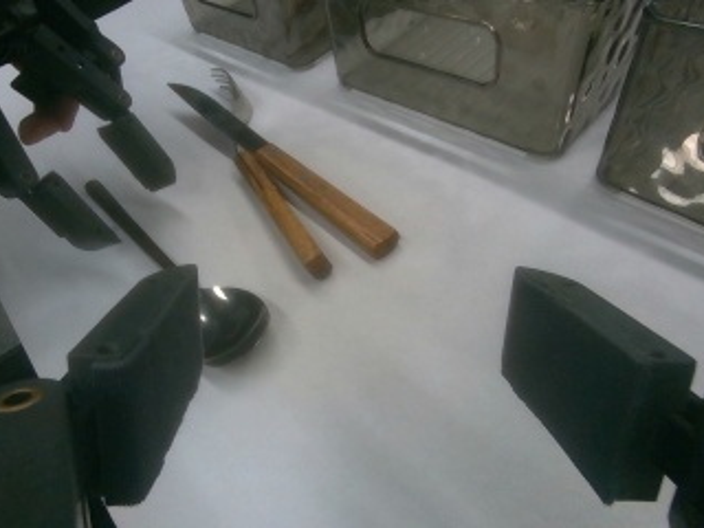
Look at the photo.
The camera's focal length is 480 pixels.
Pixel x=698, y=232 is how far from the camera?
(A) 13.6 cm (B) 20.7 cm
B
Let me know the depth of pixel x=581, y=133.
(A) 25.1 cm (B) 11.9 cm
A
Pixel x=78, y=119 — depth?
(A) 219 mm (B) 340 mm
B
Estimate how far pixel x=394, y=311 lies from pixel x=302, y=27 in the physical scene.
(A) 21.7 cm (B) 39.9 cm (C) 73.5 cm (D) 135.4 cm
A
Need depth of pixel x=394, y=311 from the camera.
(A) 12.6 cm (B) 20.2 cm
B
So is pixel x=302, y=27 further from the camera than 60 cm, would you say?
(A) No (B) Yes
A
